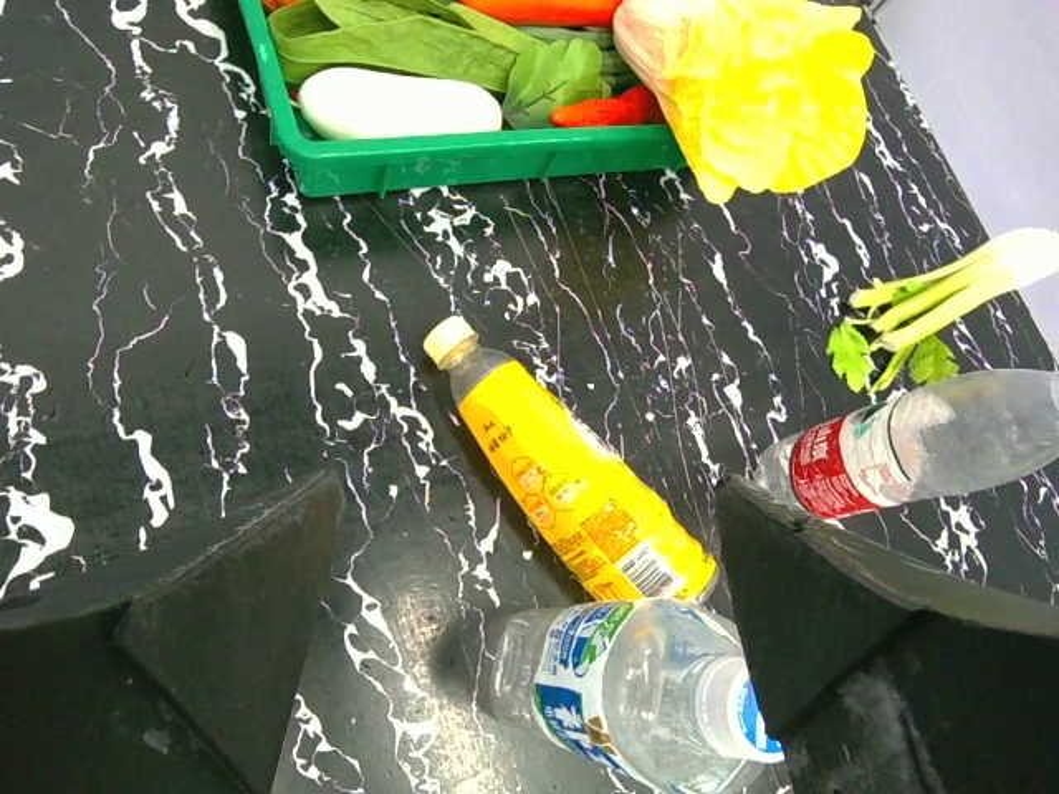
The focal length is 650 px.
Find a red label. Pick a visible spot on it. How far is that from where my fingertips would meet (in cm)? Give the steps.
Where the fingertips would meet: at (523, 486), depth ~ 14.9 cm
Red label: at (824, 488), depth ~ 40.8 cm
Forward = object depth - fingertip depth = 40.8 - 14.9 = 25.9 cm
Right of the fingertips ~ 18.8 cm
Down from the fingertips ~ 3.5 cm
Total distance = sqrt(forward**2 + right**2 + down**2) = sqrt(25.9**2 + 18.8**2 + 3.5**2) = 32.2 cm
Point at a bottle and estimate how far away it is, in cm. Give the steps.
Position in the image: (965, 434)
Opposite edges: (898, 398), (924, 499)
Size in the image = sqrt((924 - 898)**2 + (499 - 398)**2) = 104 px
Real size ~ 5.9 cm
Depth = focal length * real size / size in the image = 650 * 5.9 / 104 = 36.9 cm
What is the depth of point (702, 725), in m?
0.209
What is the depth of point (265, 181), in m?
0.413
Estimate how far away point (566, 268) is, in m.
0.477
